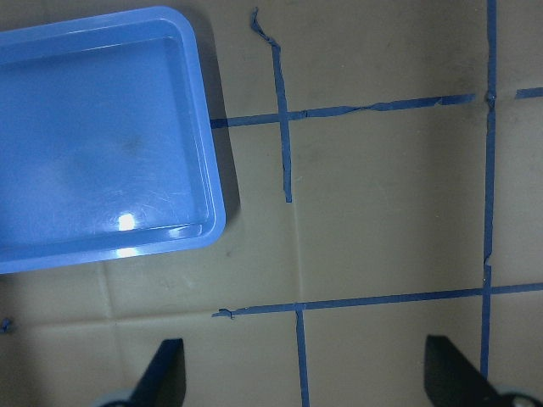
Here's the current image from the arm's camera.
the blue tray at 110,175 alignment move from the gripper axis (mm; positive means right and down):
(-208, -62)
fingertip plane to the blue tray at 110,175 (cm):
31.9
